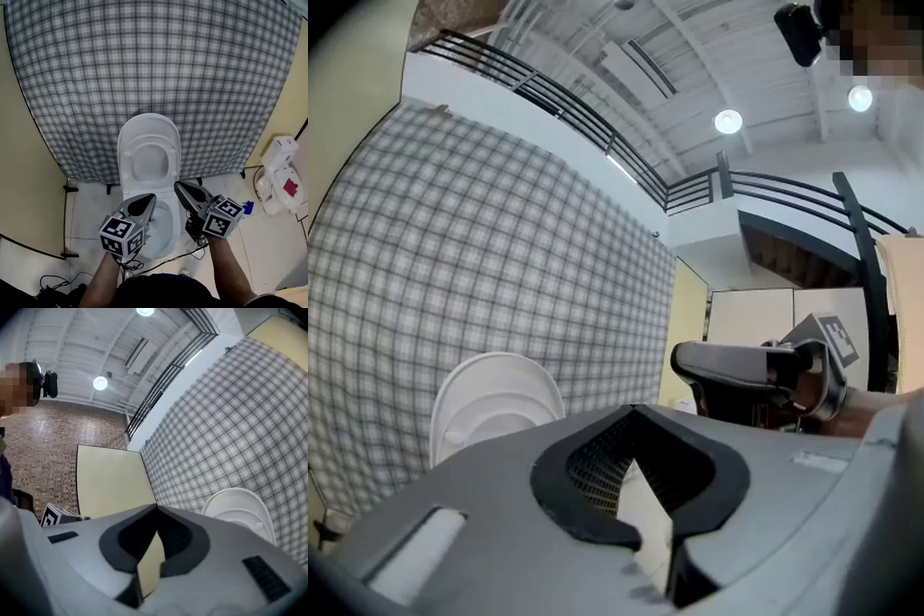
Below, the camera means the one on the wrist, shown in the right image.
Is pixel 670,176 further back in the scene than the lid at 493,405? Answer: yes
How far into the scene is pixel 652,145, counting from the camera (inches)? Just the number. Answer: 122.0
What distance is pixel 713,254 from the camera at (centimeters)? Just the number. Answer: 246.8
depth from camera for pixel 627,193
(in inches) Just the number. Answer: 81.1
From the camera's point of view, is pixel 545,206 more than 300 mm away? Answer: yes
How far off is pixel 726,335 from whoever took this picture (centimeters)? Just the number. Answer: 172.7
